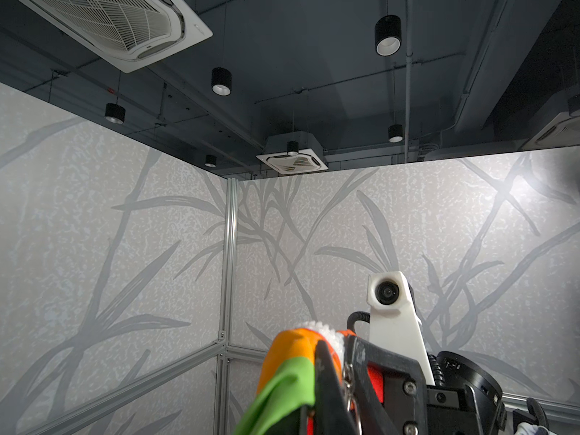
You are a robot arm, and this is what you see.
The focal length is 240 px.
**At what distance from the camera does point [170, 31] appear?**
Around 1748mm

**Does point [169, 32] sit beyond the 1400mm mark from the camera?**
Yes

**Determine whether point [25, 263] or point [140, 421] is closer to the camera.**
Point [25, 263]

**Find the distance between point [413, 208] and the camera.**
Around 692mm

**how far behind point [529, 270], depth-wise, is point [218, 386]?**
Around 298mm

**How long would a straight line from point [218, 386] to point [170, 31] be?**
Around 2049mm

**Measure how far point [169, 32] and point [25, 263] are from each other.**
Around 1869mm

